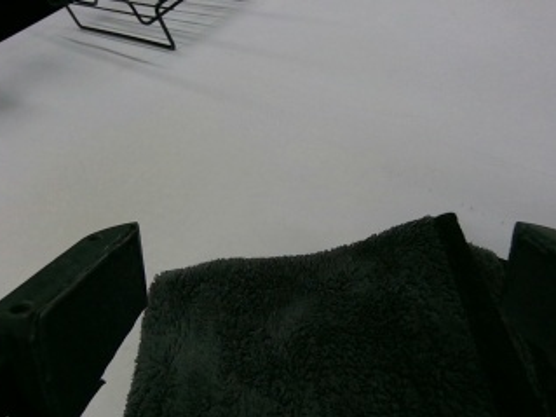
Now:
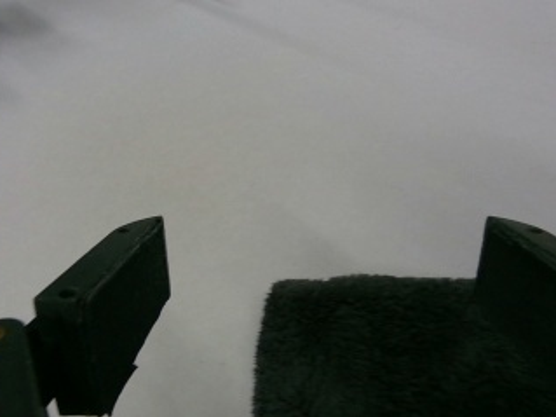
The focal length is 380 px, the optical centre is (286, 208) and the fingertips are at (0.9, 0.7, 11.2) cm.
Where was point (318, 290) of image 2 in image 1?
[184, 274]
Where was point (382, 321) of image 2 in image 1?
[229, 291]
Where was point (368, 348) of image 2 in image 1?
[216, 311]
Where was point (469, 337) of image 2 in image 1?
[299, 297]
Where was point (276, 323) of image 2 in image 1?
[154, 304]
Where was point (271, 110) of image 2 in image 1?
[187, 147]
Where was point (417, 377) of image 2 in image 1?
[253, 330]
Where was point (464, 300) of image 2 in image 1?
[296, 270]
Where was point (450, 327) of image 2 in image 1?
[284, 290]
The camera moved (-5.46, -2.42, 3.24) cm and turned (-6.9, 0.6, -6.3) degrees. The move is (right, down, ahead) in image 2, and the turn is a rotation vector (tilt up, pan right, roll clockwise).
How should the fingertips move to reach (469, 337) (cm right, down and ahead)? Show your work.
In image 1: (299, 297)
Lens distortion: small
Corrected for the turn = (299, 297) rotated by (6.9, -0.6, 6.3) degrees = (288, 251)
Shift in x = 288 - 469 = -181 px
Pixels from centre = 288 - 286 = 2 px
Depth = (focal length × move right - pixels from centre × move ahead) / shift = (380 × (-5.46) - 2 × 3.24) / (-181) = (-2074.8 - 6.48) / (-181) = -2081.28 / (-181) = 11.5 cm
Right of the camera = (x - centre x) × depth / focal length = (469 - 286) × 11.5 / 380 = 5.5 cm
Down from the camera = (y - centre y) × depth / focal length = (337 - 208) × 11.5 / 380 = 3.9 cm
From the fingertips = (right, down, depth) - fingertips = (5.5, 3.9, 11.5) - (0.9, 0.7, 11.2) = (4.6, 3.2, 0.3) cm
Between the fingers? no
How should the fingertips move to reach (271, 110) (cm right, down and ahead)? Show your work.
In image 1: (187, 147)
Lens distortion: small
Corrected for the turn = (187, 147) rotated by (6.9, -0.6, 6.3) degrees = (190, 88)
Shift in x = 190 - 271 = -81 px
Pixels from centre = 190 - 286 = -96 px
Depth = (focal length × move right - pixels from centre × move ahead) / shift = (380 × (-5.46) - (-96) × 3.24) / (-81) = (-2074.8 - (-311.04)) / (-81) = -1763.76 / (-81) = 21.8 cm
Right of the camera = (x - centre x) × depth / focal length = (271 - 286) × 21.8 / 380 = -0.9 cm
Down from the camera = (y - centre y) × depth / focal length = (110 - 208) × 21.8 / 380 = -5.6 cm
From the fingertips = (right, down, depth) - fingertips = (-0.9, -5.6, 21.8) - (0.9, 0.7, 11.2) = (-1.8, -6.3, 10.6) cm
Between the fingers? no
